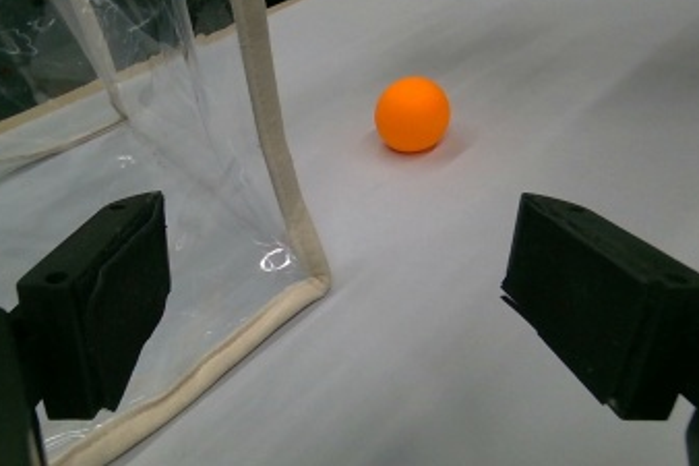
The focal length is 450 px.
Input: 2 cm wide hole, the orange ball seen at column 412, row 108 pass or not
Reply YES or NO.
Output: NO.
